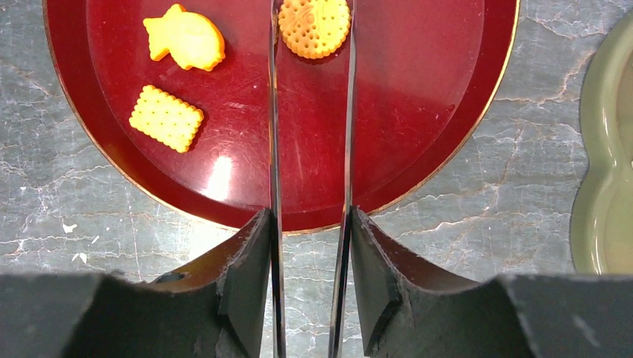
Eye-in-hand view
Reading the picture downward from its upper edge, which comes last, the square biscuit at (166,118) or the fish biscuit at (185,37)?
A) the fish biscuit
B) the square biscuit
B)
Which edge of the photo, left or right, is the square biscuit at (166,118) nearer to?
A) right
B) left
B)
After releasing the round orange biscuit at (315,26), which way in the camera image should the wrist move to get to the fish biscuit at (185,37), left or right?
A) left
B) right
A)
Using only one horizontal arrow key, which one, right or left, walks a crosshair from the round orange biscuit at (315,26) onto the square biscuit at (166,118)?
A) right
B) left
B)
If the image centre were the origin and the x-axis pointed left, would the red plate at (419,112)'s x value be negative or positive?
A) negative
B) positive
A)
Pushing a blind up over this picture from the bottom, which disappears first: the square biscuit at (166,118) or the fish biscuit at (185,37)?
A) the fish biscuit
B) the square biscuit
B)
